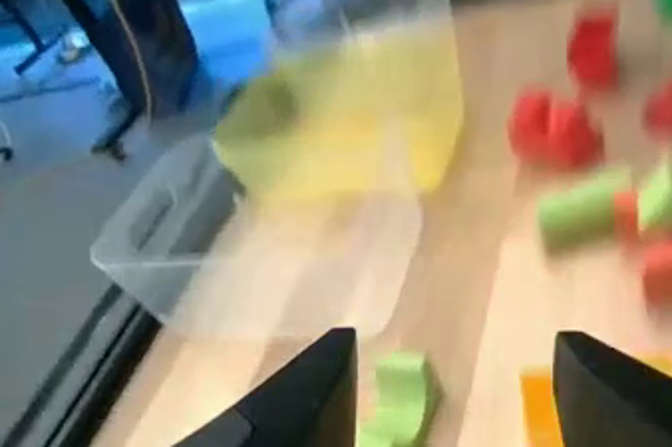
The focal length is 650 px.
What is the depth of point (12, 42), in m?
3.865
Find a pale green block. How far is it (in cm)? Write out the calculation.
Position in the image: (577, 211)
Endpoints: (577, 185), (599, 234)
Size in the image = √((599 − 577)² + (234 − 185)²) = 54 px
Real size ≈ 3.3 cm
Distance from the camera = focal length × real size / size in the image = 650 × 3.3 / 54 = 39.7 cm
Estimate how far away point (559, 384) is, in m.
0.103
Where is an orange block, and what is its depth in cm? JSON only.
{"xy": [537, 380], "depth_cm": 29.7}
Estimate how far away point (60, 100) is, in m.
3.396
